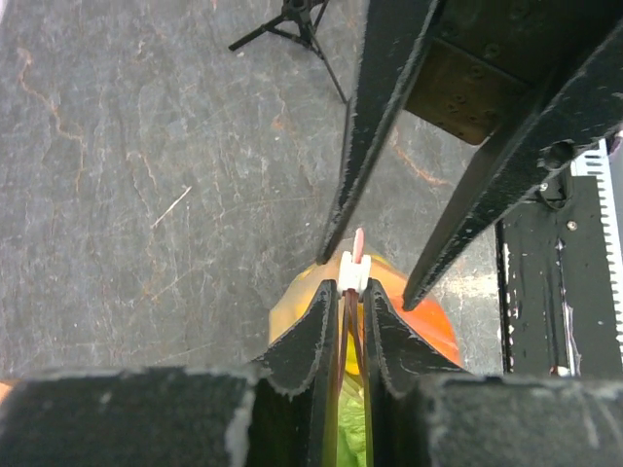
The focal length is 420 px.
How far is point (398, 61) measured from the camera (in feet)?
0.387

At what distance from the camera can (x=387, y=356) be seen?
0.263ft

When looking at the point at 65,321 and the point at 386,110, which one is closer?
the point at 386,110

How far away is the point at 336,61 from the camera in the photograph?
22.12 inches

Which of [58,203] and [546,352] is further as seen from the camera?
[58,203]

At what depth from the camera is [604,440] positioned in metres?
0.028

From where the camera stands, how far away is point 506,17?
0.115 m

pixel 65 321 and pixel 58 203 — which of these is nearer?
pixel 65 321

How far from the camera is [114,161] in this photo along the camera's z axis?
1.873 ft

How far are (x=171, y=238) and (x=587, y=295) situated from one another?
1.571 feet

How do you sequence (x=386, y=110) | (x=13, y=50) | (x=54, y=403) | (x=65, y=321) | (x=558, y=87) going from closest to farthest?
(x=54, y=403), (x=558, y=87), (x=386, y=110), (x=65, y=321), (x=13, y=50)

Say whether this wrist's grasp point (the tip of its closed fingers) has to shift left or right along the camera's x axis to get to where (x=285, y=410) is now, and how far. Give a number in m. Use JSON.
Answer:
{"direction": "left", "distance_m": 0.017}

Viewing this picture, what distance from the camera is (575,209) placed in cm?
44.9

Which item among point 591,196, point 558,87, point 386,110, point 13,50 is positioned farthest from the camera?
point 13,50

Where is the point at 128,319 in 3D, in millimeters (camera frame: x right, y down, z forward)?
(-209, 99, 505)

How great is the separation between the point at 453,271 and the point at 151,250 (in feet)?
1.168

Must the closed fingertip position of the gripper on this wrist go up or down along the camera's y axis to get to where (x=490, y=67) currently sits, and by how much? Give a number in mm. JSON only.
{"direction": "up", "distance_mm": 74}

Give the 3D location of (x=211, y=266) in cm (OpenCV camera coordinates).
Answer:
(-11.5, 3.8, 50.7)

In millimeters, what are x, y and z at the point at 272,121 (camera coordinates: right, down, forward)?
(-49, -145, 551)

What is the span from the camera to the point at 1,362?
0.516 metres

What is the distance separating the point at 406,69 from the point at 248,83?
492 millimetres

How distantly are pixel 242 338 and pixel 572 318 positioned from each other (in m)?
0.358

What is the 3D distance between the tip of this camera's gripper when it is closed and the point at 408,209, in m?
0.355

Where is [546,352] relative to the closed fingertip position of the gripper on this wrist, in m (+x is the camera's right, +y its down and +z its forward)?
(0.232, 0.106, 0.266)

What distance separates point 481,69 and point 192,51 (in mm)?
555

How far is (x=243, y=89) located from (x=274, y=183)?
0.481ft

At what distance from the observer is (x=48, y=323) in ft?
1.708
